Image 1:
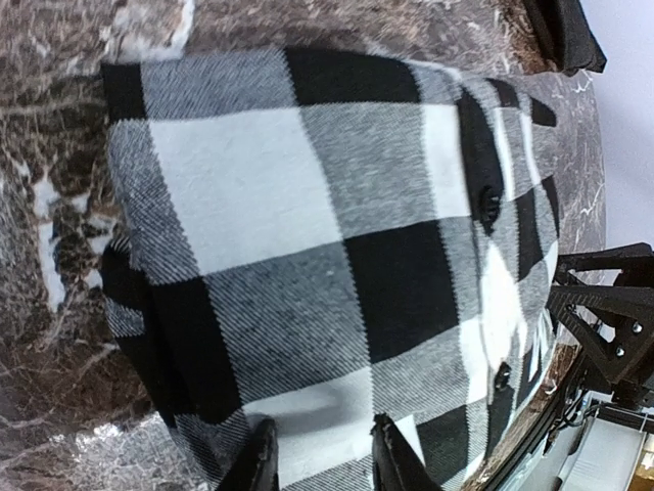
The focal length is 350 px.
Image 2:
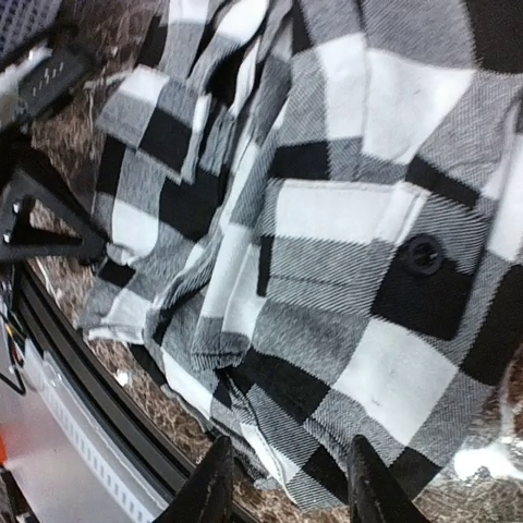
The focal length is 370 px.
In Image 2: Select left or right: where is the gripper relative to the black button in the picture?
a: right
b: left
b

